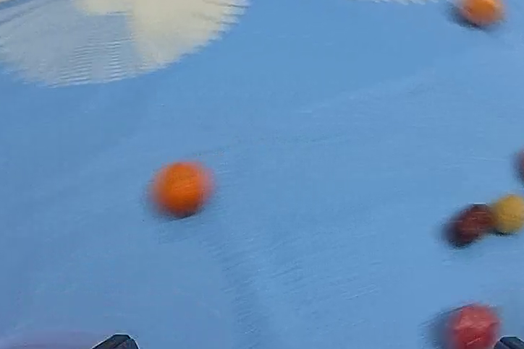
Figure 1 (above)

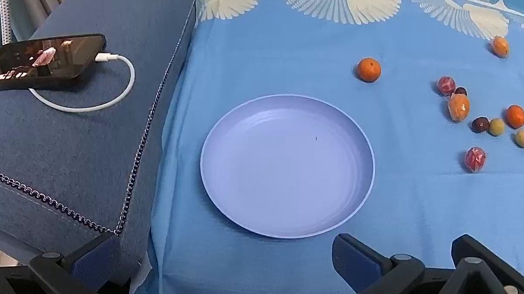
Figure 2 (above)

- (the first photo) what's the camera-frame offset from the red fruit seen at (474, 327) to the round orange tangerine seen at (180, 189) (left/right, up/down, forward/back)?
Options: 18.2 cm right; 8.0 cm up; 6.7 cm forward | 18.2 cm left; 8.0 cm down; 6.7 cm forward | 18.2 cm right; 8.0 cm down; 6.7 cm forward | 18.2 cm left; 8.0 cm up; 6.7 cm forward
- 18.2 cm left; 8.0 cm up; 6.7 cm forward
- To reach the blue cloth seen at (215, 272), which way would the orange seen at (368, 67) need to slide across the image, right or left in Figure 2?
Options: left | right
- left
